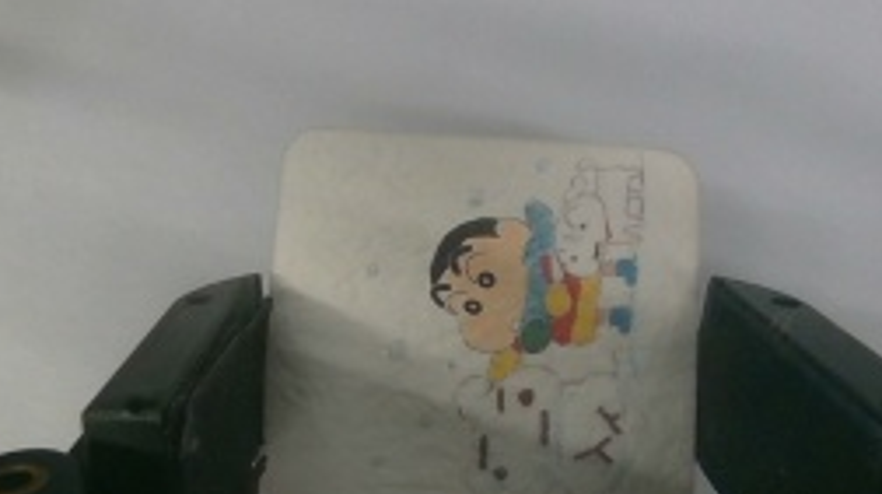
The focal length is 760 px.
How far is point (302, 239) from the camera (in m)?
0.088
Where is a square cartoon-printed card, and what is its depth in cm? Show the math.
Location: (484, 268)
Edge pixels: (269, 340), (692, 365)
Size in pixels = √((692 − 269)² + (365 − 340)²) = 424 px
Actual size ≈ 4.8 cm
Depth = focal length × actual size ÷ size in pixels = 760 × 4.8 ÷ 424 = 8.6 cm
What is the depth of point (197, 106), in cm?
16.1
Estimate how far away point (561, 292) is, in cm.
8.6
